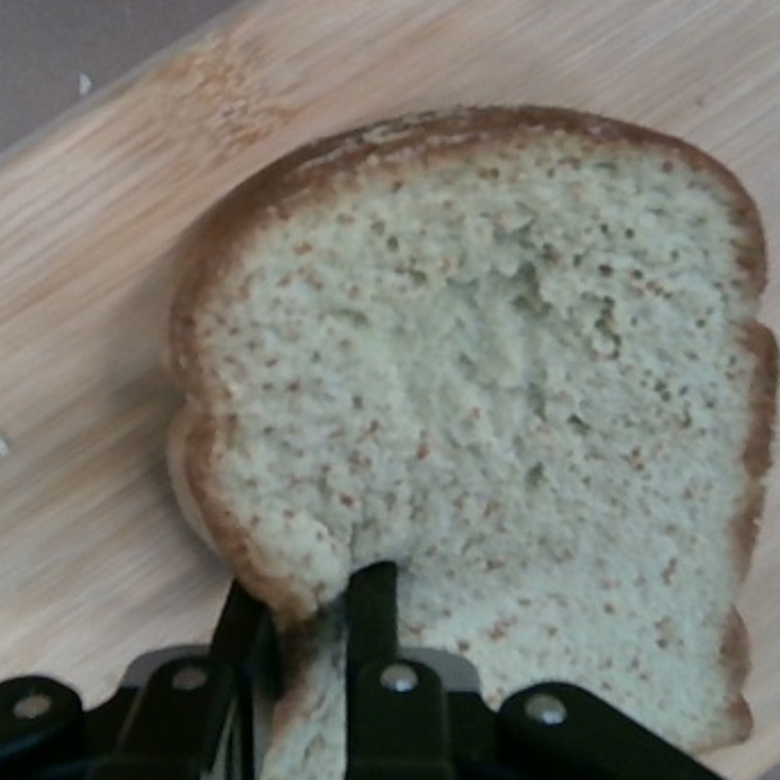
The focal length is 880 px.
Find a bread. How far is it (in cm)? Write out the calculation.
Location: (471, 349)
Edges: (187, 513), (774, 387)
Size in the image = √((774 - 187)² + (513 - 387)²) = 600 px
Actual size ≈ 10.2 cm
Distance from the camera = focal length · actual size / size in the image = 880 · 10.2 / 600 = 15.0 cm
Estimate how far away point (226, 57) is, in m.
0.13
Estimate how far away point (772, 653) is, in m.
0.22
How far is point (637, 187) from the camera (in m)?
0.14
